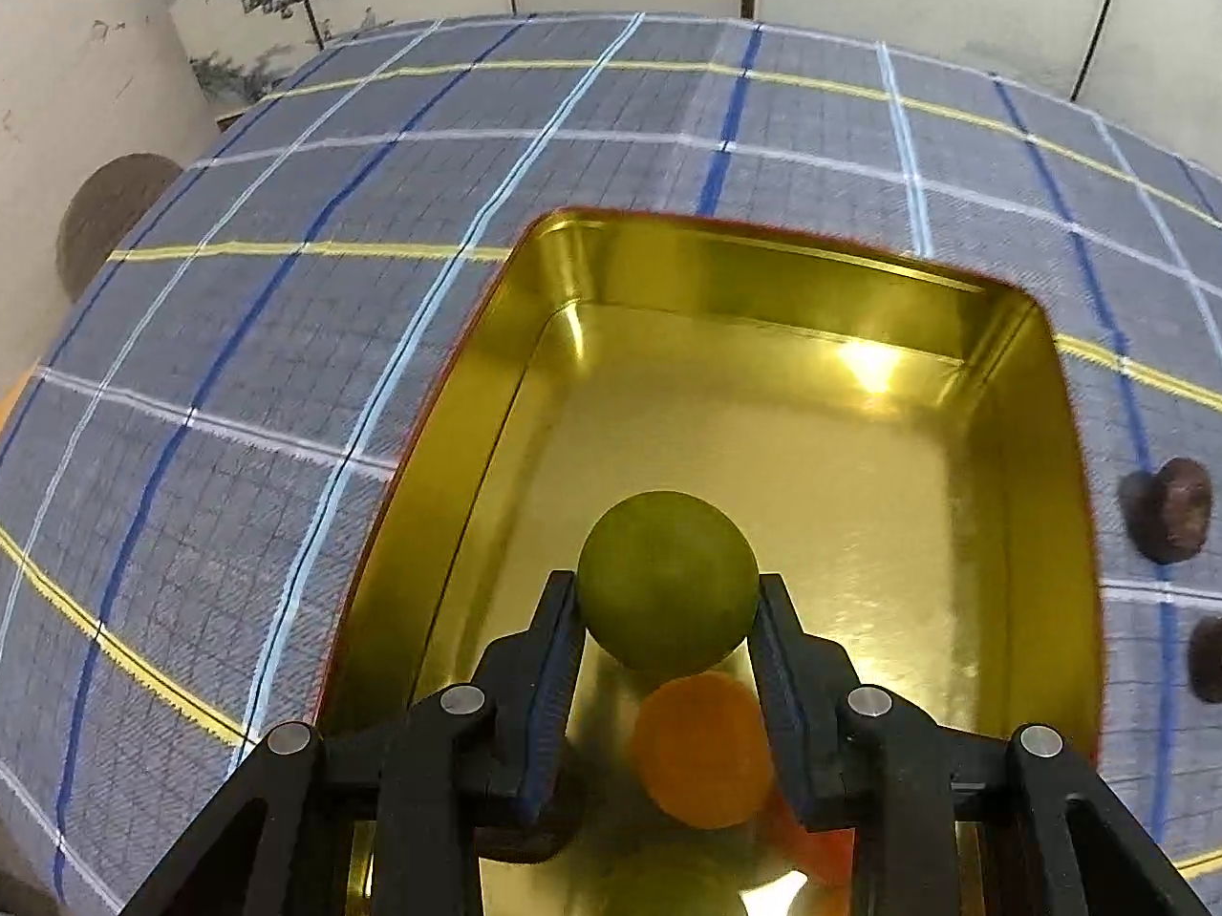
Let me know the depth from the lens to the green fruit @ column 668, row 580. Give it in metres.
Its depth is about 0.099m.
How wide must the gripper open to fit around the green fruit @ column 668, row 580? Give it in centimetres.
Maybe 3.3cm.
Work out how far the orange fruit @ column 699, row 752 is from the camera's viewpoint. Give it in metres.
Estimated at 0.120m.
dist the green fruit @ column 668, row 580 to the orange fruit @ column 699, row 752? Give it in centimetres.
The distance is about 5.3cm.
